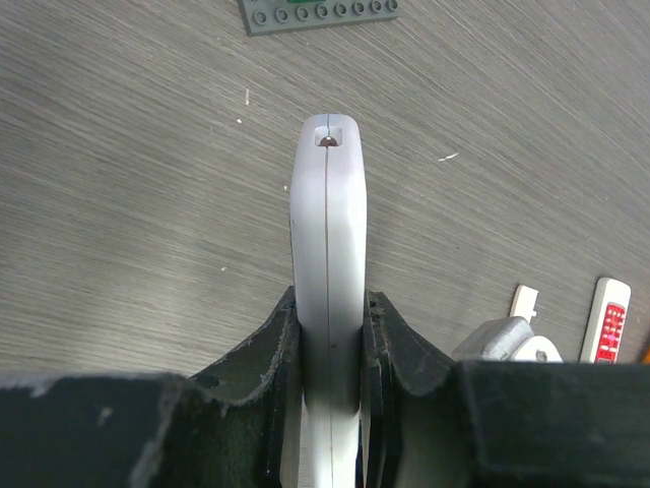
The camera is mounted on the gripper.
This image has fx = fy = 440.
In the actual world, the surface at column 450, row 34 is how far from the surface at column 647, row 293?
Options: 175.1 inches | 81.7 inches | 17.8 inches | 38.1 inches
17.8 inches

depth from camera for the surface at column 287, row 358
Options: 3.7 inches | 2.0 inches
3.7 inches

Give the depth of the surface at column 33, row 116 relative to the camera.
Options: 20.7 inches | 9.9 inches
9.9 inches

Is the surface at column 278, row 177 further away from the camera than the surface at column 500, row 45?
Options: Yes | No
No

